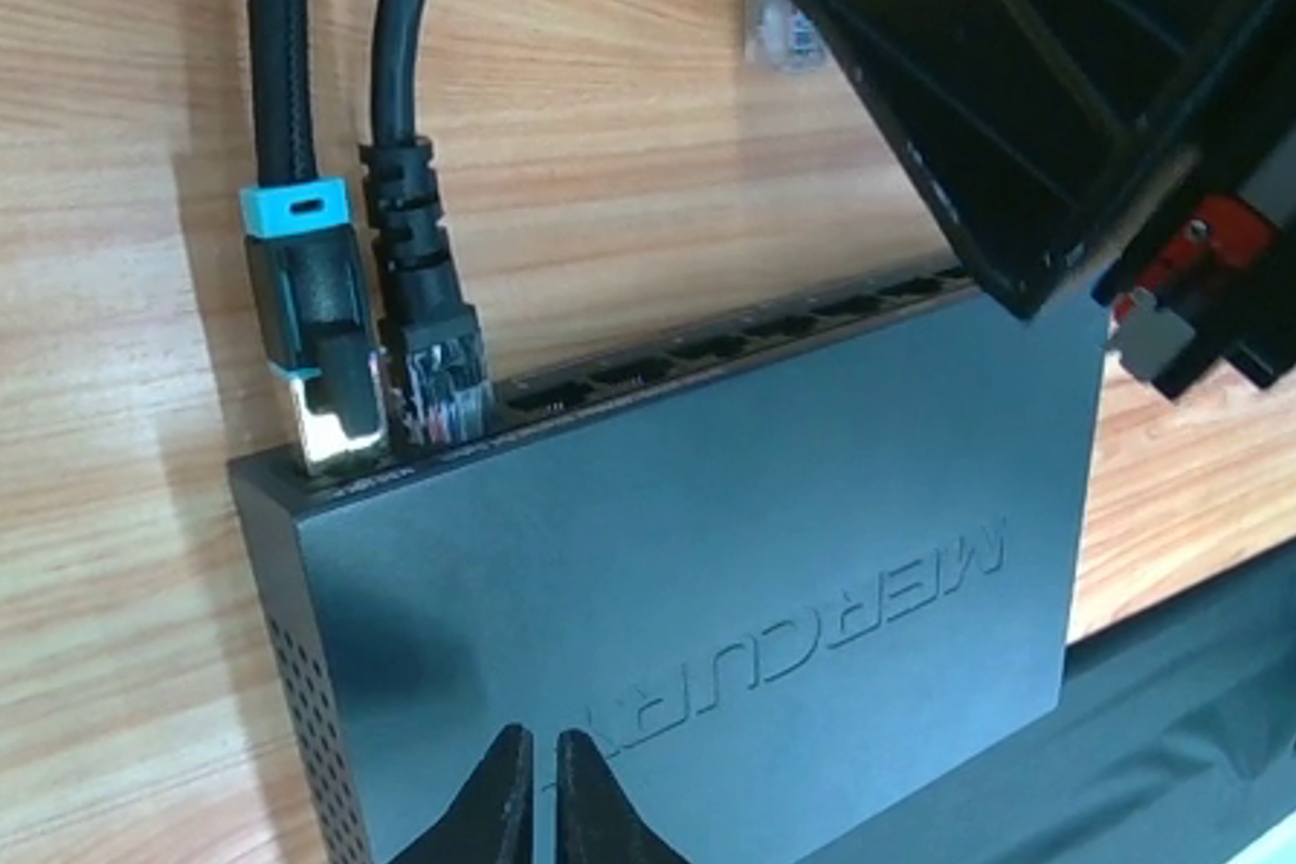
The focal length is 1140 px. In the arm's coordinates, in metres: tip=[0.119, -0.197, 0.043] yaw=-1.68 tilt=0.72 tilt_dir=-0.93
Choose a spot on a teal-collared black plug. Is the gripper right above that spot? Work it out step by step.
Teal-collared black plug: pixel (302, 239)
Where the gripper would land: (492, 717)
Offset right in the picture: about -0.019 m
Offset up in the picture: about 0.064 m
Picture right, in the arm's axes = (cos(yaw), sin(yaw)) = (cos(-1.68), sin(-1.68)) = (-0.109, -0.994)
Picture up, in the arm's axes = (-sin(yaw), cos(yaw)) = (0.994, -0.109)
Move = offset right * picture right + offset up * picture up = -0.019 * (-0.109, -0.994) + 0.064 * (0.994, -0.109) = (0.066, 0.012) m
Target = tip + move = (0.119, -0.197) + (0.066, 0.012) = (0.185, -0.185) m
Distance to move = sqrt(0.066^2 + 0.012^2) = 0.067 m
Lined up (within 0.02 m)? 0.067 >= 0.02, so no
